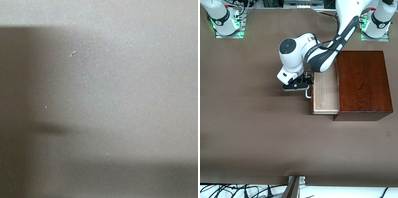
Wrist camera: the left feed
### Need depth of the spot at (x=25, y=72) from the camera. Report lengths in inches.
10.3 in

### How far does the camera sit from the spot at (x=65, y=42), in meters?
0.260 m

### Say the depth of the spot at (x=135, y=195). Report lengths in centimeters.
25.3 cm

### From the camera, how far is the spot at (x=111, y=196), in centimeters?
25.5 cm

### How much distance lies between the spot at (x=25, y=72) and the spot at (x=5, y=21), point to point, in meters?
0.052 m

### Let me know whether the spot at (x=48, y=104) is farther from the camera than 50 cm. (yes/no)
No

